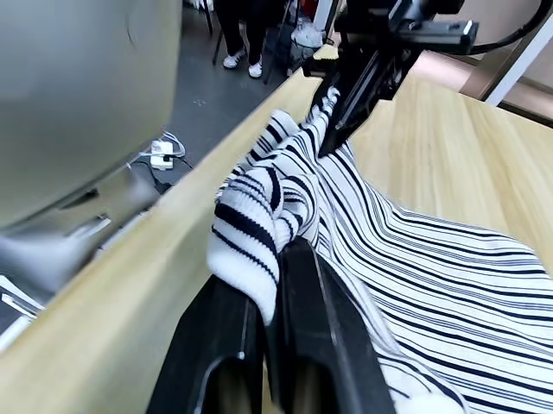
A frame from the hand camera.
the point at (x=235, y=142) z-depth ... 27.8 cm
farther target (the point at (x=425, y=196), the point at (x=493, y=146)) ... the point at (x=493, y=146)
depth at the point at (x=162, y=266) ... 17.1 cm
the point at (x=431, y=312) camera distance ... 18.2 cm
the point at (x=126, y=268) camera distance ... 16.6 cm
